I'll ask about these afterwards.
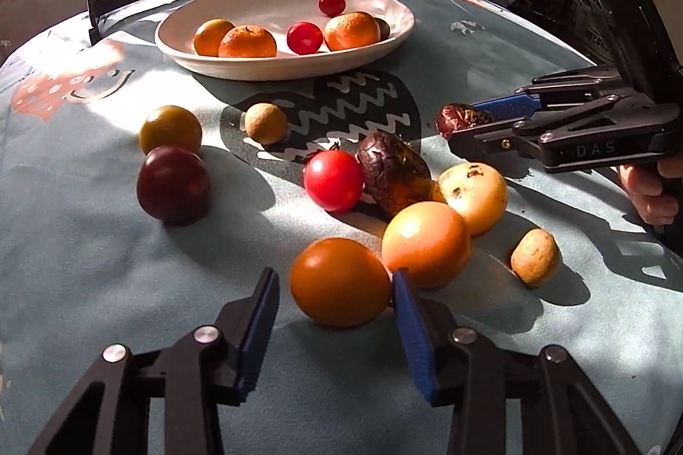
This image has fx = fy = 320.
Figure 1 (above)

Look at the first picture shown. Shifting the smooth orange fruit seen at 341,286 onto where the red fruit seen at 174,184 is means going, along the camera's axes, 7.8cm to the left, 3.7cm up and 2.8cm forward.
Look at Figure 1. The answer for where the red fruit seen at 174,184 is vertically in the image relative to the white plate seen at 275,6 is down.
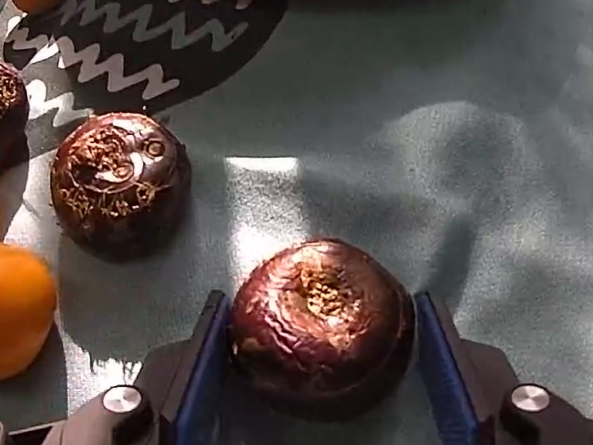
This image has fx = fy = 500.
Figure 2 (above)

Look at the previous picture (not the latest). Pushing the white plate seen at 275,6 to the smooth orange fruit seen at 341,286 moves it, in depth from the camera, closer
